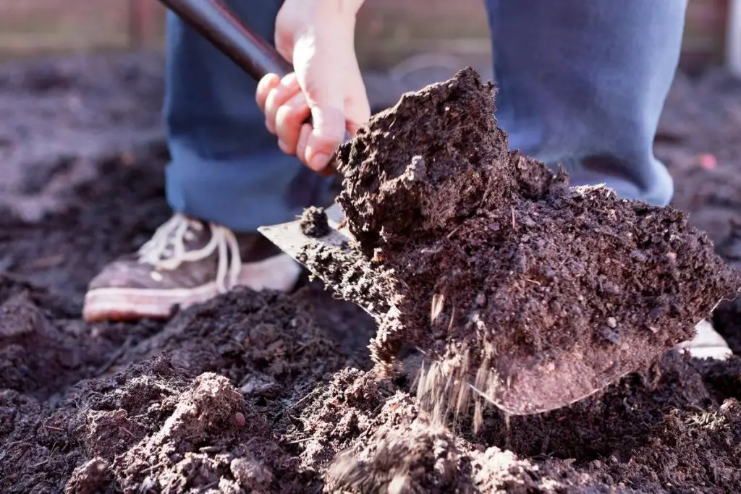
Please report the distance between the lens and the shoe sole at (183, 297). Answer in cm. 115.9 centimeters.
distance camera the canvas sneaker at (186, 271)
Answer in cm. 118.3 centimeters.
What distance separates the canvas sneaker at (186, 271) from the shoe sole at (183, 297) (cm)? 3.6 centimeters.
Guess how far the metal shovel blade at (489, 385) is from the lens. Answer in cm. 79.2 centimeters.
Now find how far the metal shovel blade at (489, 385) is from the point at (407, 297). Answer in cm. 9.4 centimeters.
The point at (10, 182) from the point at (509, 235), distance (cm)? 94.0 centimeters.
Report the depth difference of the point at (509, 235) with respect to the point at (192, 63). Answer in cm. -35.2 centimeters.
